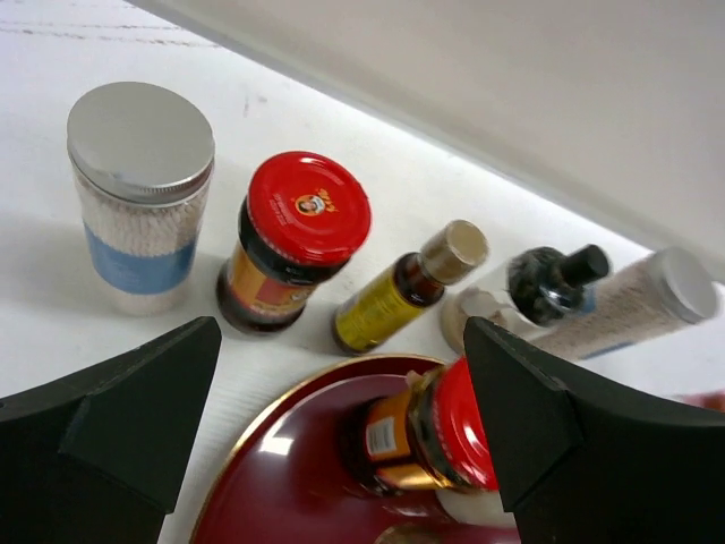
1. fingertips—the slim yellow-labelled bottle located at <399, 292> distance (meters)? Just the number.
0.120
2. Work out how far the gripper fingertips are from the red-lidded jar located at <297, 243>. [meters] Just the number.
0.075
